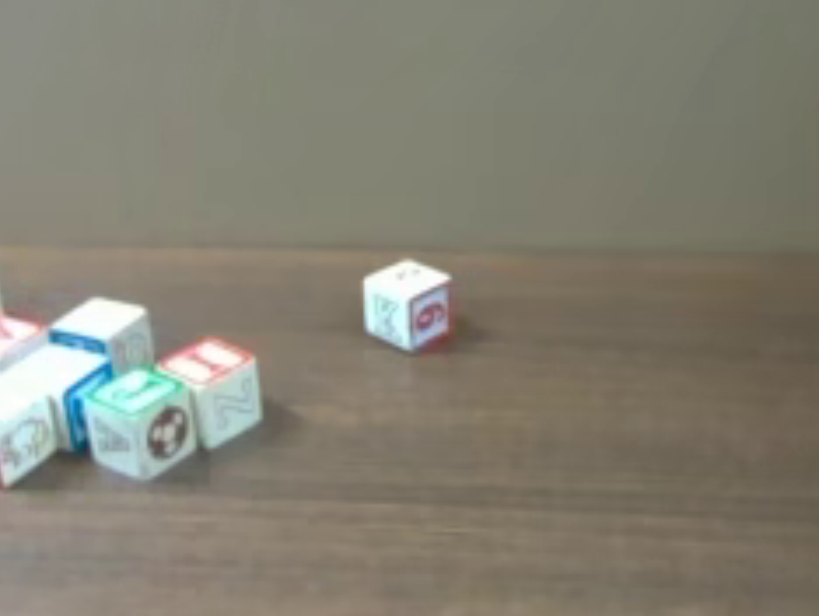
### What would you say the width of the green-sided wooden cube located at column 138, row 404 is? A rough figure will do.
4 centimetres

